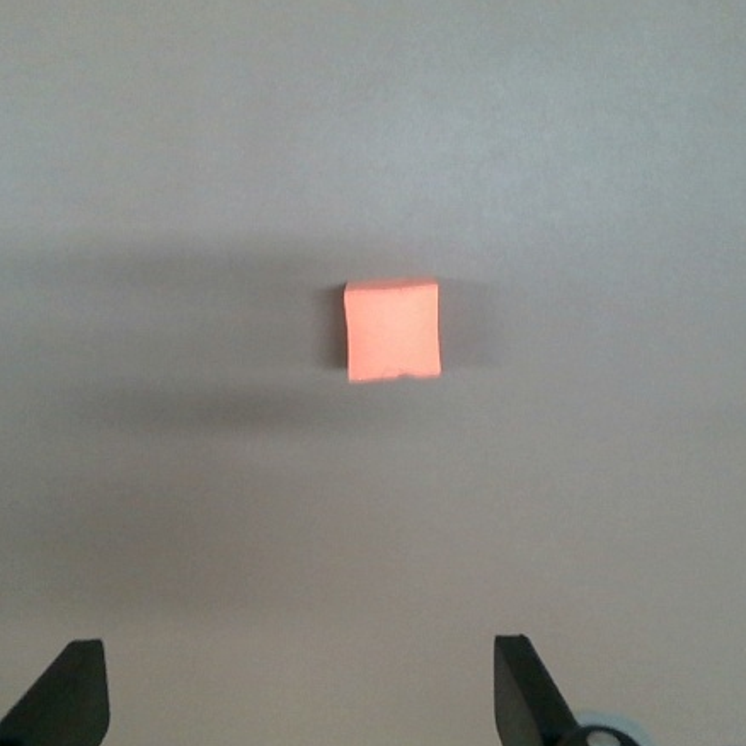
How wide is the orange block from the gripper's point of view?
61 millimetres
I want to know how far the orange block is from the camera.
443 millimetres
